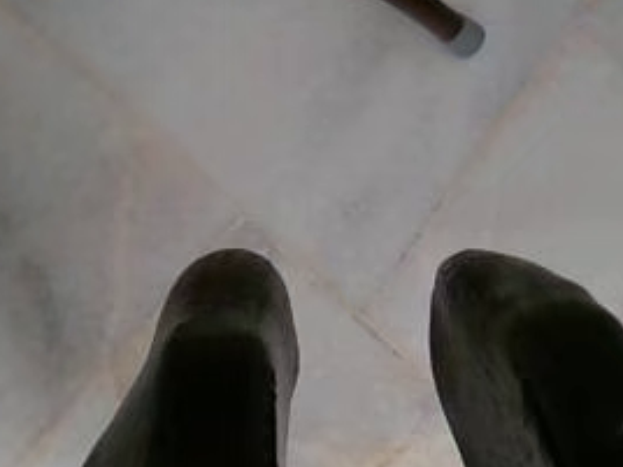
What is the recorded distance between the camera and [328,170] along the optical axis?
68.1 cm

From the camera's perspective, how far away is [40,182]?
0.670 m

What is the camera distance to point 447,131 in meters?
0.689

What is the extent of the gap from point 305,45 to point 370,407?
26.5cm

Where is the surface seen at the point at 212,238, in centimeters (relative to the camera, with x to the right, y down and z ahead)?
(-7.1, 0.4, 67.2)

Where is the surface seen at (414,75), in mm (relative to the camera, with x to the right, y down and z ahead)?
(75, -115, 692)

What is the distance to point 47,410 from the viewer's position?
25.73 inches

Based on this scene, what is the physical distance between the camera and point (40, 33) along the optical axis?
0.681 meters

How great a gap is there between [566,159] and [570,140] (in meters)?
0.014

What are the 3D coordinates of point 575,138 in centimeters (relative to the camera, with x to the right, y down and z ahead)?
(19.1, -6.9, 69.4)

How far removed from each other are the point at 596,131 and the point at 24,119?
41.6 centimetres

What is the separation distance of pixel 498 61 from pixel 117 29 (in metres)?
0.281

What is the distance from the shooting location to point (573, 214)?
68.8 centimetres

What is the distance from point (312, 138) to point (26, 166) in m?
0.208

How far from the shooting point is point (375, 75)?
0.691 metres

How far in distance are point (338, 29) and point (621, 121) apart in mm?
217

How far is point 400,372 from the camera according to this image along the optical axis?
66.9 cm

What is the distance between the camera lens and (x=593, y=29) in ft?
2.310
